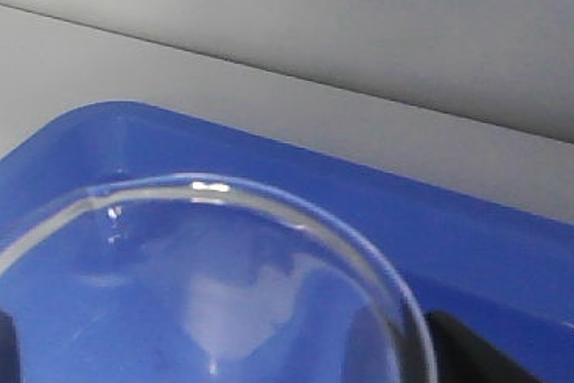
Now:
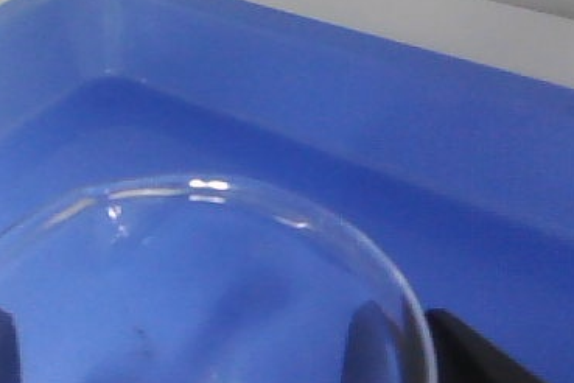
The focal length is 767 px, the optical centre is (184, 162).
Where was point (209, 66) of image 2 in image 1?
[182, 170]
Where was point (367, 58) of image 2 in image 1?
[290, 166]
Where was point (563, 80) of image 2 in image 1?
[431, 164]
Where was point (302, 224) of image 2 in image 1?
moved
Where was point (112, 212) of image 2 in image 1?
moved
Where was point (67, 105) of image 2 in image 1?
hidden
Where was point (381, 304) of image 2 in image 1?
on the gripper
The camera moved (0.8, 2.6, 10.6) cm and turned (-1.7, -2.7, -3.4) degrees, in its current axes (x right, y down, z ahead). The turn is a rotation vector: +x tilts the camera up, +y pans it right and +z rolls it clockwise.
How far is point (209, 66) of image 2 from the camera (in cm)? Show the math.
In image 1: (182, 170)
Lens distortion: small
Without the rotation = (182, 170) rotated by (1.7, 2.7, 3.4) degrees = (218, 148)
Parallax in y = 148 - 66 = 82 px
Pixels from centre = 148 - 162 = -14 px
Depth = (focal length * move down - pixels from centre * move ahead) / parallax = (767 * 2.6 - (-14) * 10.6) / 82 = (1994.2 - (-148.4)) / 82 = 2142.6 / 82 = 26.1 cm
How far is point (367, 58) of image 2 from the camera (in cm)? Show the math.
In image 1: (290, 166)
Lens distortion: small
Without the rotation = (290, 166) rotated by (1.7, 2.7, 3.4) degrees = (327, 151)
Parallax in y = 151 - 58 = 93 px
Pixels from centre = 151 - 162 = -11 px
Depth = (focal length * move down - pixels from centre * move ahead) / parallax = (767 * 2.6 - (-11) * 10.6) / 93 = (1994.2 - (-116.6)) / 93 = 2110.8 / 93 = 22.7 cm
